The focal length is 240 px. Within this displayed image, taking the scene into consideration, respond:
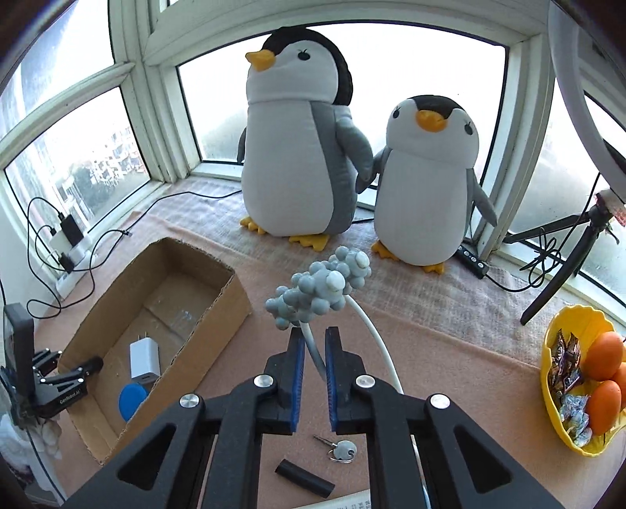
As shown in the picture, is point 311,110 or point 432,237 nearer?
point 311,110

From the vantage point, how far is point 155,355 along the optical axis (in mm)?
225

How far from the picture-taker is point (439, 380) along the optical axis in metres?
0.206

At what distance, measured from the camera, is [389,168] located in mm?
245

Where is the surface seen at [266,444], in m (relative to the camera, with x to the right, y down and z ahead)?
(-0.044, 0.159, 0.180)

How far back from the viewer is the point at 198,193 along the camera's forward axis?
1.599 ft

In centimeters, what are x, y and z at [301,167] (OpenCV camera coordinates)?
(-1.5, -12.6, 27.1)

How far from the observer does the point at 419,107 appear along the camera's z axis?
0.588 feet

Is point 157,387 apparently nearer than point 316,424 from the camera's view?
Yes

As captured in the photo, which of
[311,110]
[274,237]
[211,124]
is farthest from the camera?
[211,124]

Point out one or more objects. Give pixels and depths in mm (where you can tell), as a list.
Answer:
- grey bobbly massager (320, 290): 99 mm
- key (339, 448): 174 mm
- box (220, 309): 216 mm
- black tube (303, 478): 148 mm
- yellow bowl (549, 399)
- tripod (563, 266)

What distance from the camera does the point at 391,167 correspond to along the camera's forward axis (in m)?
0.242

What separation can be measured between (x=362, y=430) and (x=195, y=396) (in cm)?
5.6

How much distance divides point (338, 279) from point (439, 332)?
20.4 centimetres

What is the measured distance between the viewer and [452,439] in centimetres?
4.7

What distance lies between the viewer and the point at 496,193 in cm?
24.4

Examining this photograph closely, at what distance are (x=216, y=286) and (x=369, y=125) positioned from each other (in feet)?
1.049

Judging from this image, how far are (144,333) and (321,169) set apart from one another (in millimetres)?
310
